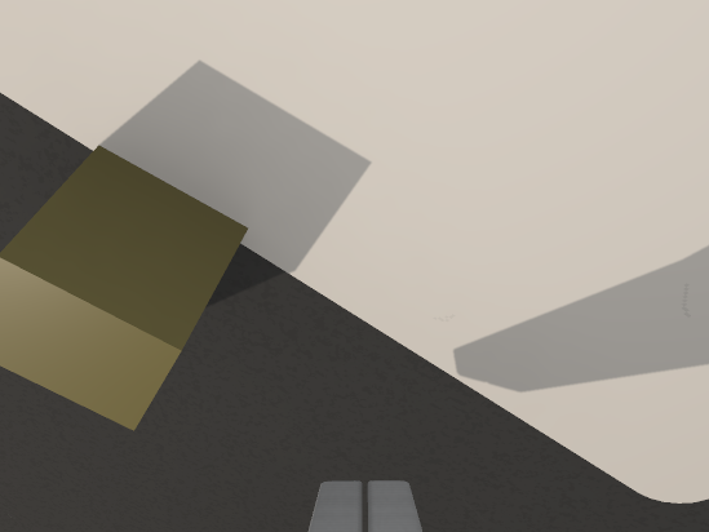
- Tell me how far into the scene the cube at (106, 286) sits, measured from the camera.
A) 1 in
B) 2 in
C) 4 in
D) 8 in
- C)
- Depth of the spot at pixel (153, 23) from the viewer?
A) 4 in
B) 2 in
- A)
- Need depth of the spot at pixel (169, 51) from the camera.
A) 2 in
B) 4 in
- B)
- How much distance separates the camera from the spot at pixel (341, 455)?
A) 6 in
B) 3 in
- A)
- Please compare the spot at pixel (317, 306) and the spot at pixel (541, 239) and say which is nearer to the camera.
A) the spot at pixel (317, 306)
B) the spot at pixel (541, 239)
- B)
- Are the camera and the spot at pixel (220, 164) separated by more than 8 in?
A) No
B) Yes
- A)
- I'd like to know the distance between the cube at (106, 286) and the spot at pixel (341, 455). A rough figure will do.
- 3 in
- What is the depth value of the spot at pixel (531, 292)?
A) 1 in
B) 4 in
C) 2 in
D) 3 in
- B)
